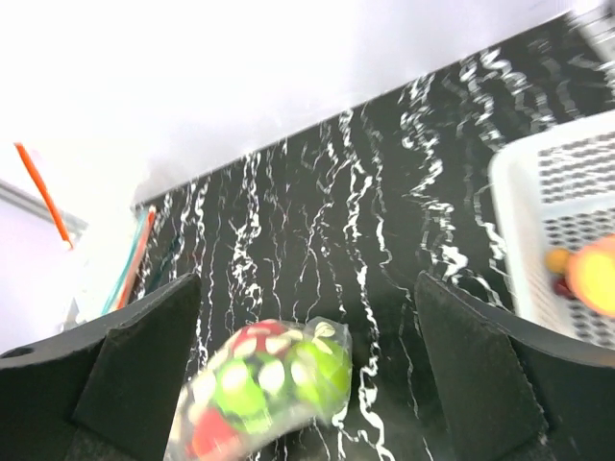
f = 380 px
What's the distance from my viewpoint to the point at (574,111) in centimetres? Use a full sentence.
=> The camera is separated from the point at (574,111) by 49.0cm.
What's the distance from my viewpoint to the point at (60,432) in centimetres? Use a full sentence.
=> The camera is separated from the point at (60,432) by 6.7cm.
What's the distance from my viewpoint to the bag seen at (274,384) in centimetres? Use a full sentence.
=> The camera is separated from the bag seen at (274,384) by 38.2cm.
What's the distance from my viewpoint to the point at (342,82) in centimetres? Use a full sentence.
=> The camera is separated from the point at (342,82) by 66.0cm.
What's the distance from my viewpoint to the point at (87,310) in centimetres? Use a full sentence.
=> The camera is separated from the point at (87,310) by 76.7cm.
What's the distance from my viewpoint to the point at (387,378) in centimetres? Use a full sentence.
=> The camera is separated from the point at (387,378) by 45.0cm.
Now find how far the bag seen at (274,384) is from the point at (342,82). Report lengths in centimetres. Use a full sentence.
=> The distance separating the point at (342,82) and the bag seen at (274,384) is roughly 51.3cm.
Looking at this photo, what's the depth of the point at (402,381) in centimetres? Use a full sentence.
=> The range from the camera to the point at (402,381) is 44.1cm.
